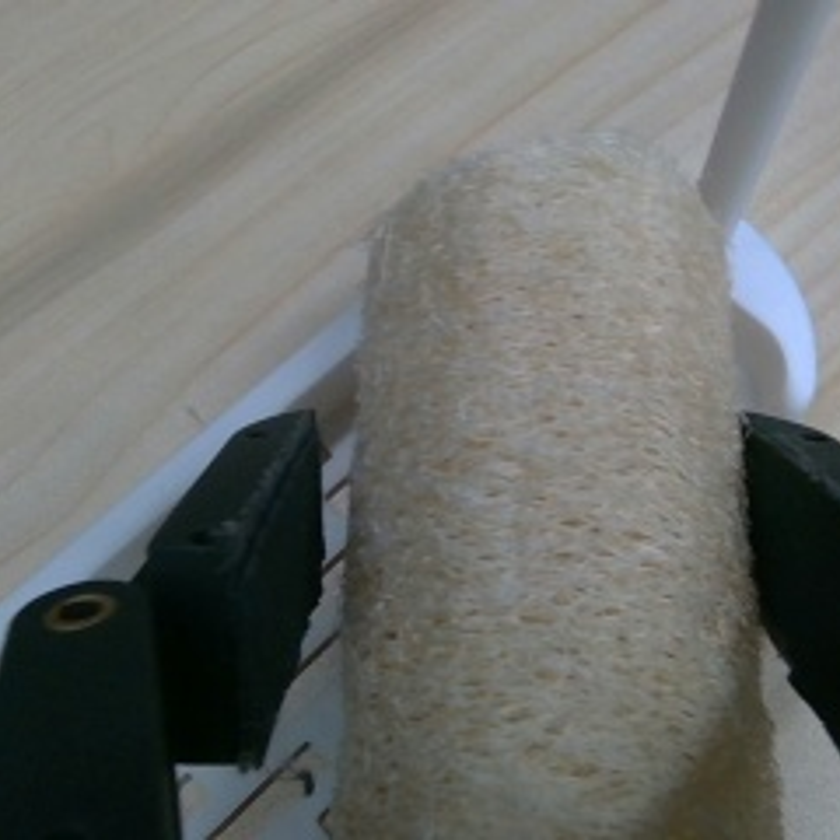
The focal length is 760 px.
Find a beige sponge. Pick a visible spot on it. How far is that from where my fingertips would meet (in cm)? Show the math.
Where the fingertips would meet: at (523, 470), depth ~ 11.4 cm
Beige sponge: at (558, 719), depth ~ 5.8 cm
Forward = object depth - fingertip depth = 5.8 - 11.4 = -5.6 cm
Right of the fingertips ~ -0.2 cm
Down from the fingertips ~ 1.5 cm
Straight-line distance = sqrt(forward**2 + right**2 + down**2) = sqrt((-5.6)**2 + (-0.2)**2 + 1.5**2) = 5.8 cm
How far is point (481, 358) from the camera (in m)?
0.070
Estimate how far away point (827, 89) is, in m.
0.151
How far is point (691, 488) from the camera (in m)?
0.069
